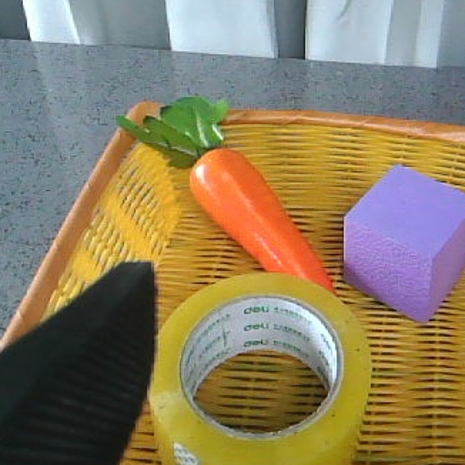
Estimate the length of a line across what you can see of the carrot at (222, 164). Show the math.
Real span ≈ 15.3 cm
Endpoints: (166, 107), (323, 266)
Span in pixels = √((323 − 166)² + (266 − 107)²) = 223 px
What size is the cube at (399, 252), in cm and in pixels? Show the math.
Real span ≈ 8.2 cm
Endpoints: (375, 296), (439, 181)
Span in pixels = √((439 − 375)² + (296 − 181)²) = 132 px
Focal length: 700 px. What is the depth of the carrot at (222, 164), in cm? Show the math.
Depth = focal length × real span / span in pixels = 700 × 15.3 / 223 = 48.0 cm
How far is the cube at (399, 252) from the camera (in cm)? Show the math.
Depth = focal length × real span / span in pixels = 700 × 8.2 / 132 = 43.5 cm
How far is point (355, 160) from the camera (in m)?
0.494
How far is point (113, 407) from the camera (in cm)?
10.3
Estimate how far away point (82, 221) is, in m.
0.401
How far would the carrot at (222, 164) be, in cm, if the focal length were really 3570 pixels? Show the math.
Depth = focal length × real span / span in pixels = 3570 × 15.3 / 223 = 244.9 cm
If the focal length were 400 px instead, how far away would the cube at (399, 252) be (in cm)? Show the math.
Depth = focal length × real span / span in pixels = 400 × 8.2 / 132 = 24.8 cm
